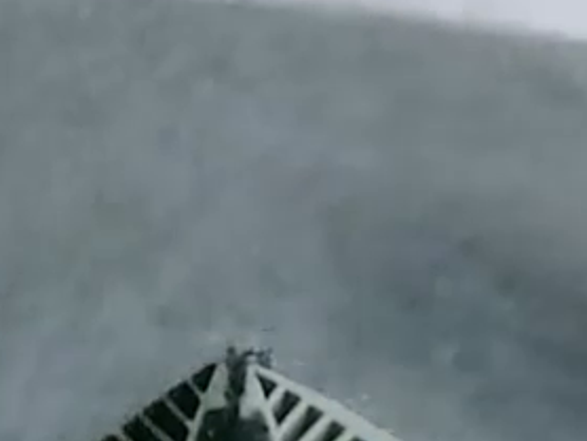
distance camera to the point at (260,423) = 11 cm
proximity winner the point at (528,344) vs the point at (471,47) = the point at (528,344)
lens-to-point at (495,395) distance = 30 cm
true distance the point at (471,47) to the point at (452,395) = 22 cm
sensor-to-point at (311,247) distance = 34 cm
farther from viewpoint the point at (452,395) vs the point at (153,70) = the point at (153,70)
